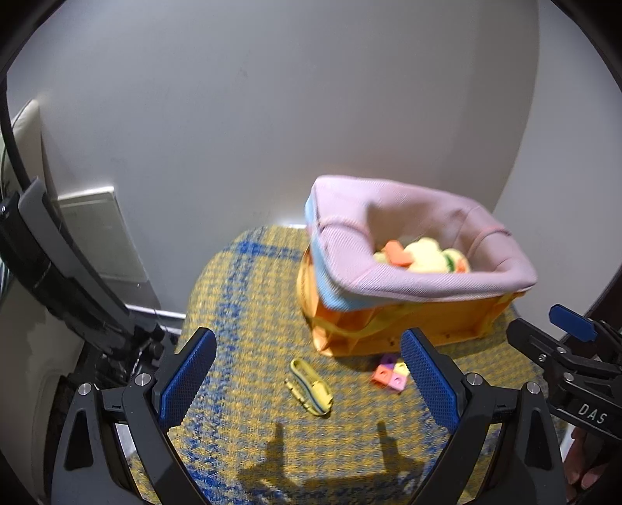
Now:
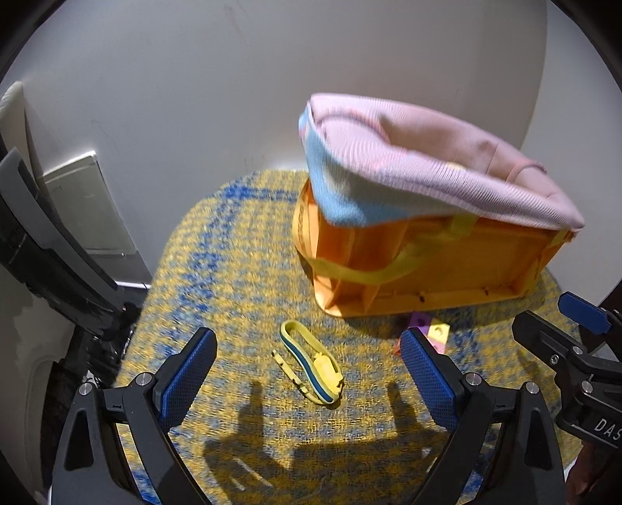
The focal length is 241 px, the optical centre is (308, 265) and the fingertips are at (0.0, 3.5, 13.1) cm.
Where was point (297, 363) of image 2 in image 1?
[301, 388]
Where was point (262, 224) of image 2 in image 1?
[272, 281]
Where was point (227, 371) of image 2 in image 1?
[252, 393]
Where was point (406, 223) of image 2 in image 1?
[374, 308]
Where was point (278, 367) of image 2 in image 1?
[288, 390]
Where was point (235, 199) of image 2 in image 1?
[249, 255]
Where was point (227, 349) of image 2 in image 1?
[251, 378]
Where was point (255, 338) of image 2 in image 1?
[271, 370]
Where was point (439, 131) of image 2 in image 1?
[419, 204]
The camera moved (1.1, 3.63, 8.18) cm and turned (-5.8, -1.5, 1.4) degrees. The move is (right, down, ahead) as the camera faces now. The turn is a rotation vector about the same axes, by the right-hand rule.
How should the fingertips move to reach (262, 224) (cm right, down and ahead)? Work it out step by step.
Match in image 1: (272, 281)
Lens distortion: small
With the camera's turn undone = (272, 281) rotated by (5.8, 1.5, -1.4) degrees = (279, 257)
Disparity in y = 257 - 224 = 33 px
Pixels from centre = 257 - 265 = -8 px
Depth = (focal length * move down - pixels from centre * move ahead) / disparity = (241 * 3.63 - (-8) * 8.18) / 33 = (874.83 - (-65.44)) / 33 = 940.27 / 33 = 28.5 cm
Right of the camera ~ -5.5 cm
Down from the camera ~ -5.0 cm
From the fingertips = (right, down, depth) - fingertips = (-5.5, -5.0, 28.5) - (0.0, 3.5, 13.1) = (-5.5, -8.5, 15.4) cm
Would closing now pinch that exact spot? no
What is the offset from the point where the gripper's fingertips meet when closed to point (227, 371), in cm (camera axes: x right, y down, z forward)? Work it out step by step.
Match in image 1: (252, 393)
Lens distortion: large, but it mostly cancels out here
With the camera's turn undone = (252, 393) rotated by (5.8, 1.5, -1.4) degrees = (264, 364)
Disparity in x = 264 - 227 = 37 px
Pixels from centre = 264 - 308 = -44 px
Depth = (focal length * move right - pixels from centre * move ahead) / disparity = (241 * 1.1 - (-44) * 8.18) / 37 = (265.1 - (-359.92)) / 37 = 625.02 / 37 = 16.9 cm
Right of the camera ~ -6.4 cm
Down from the camera ~ 8.4 cm
From the fingertips = (right, down, depth) - fingertips = (-6.4, 8.4, 16.9) - (0.0, 3.5, 13.1) = (-6.4, 4.9, 3.8) cm
Would closing now pinch that exact spot? no
